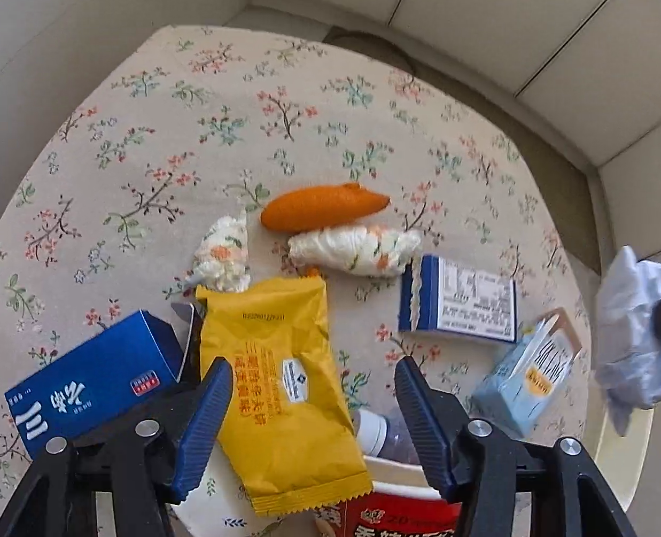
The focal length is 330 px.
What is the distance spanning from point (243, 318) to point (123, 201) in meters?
0.137

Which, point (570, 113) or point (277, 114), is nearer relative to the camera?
point (277, 114)

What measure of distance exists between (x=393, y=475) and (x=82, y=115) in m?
0.362

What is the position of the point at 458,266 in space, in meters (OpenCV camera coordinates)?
(0.098, -0.002, 0.242)

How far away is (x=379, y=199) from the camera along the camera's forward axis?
0.219m

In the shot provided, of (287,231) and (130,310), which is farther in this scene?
(287,231)

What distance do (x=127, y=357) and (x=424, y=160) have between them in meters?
0.271

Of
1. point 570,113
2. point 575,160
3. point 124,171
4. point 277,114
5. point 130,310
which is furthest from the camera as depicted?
point 575,160

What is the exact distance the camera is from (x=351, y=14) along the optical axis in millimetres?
690

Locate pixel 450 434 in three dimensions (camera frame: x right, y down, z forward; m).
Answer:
(0.031, 0.041, 0.072)

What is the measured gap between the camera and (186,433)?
0.225 ft

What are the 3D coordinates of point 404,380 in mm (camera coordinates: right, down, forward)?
(25, 36, 101)

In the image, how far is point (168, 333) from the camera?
0.154 meters

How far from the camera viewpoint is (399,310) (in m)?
0.237

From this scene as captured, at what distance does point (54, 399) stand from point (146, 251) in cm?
11.8

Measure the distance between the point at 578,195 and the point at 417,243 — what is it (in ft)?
3.199

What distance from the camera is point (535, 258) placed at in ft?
0.989

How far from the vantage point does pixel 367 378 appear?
215 millimetres

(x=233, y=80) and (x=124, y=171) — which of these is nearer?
(x=124, y=171)

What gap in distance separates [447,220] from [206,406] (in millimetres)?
243

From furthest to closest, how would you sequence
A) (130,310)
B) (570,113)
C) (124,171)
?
(570,113) > (124,171) > (130,310)

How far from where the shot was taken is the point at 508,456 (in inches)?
2.38

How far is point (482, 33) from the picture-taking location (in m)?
0.607
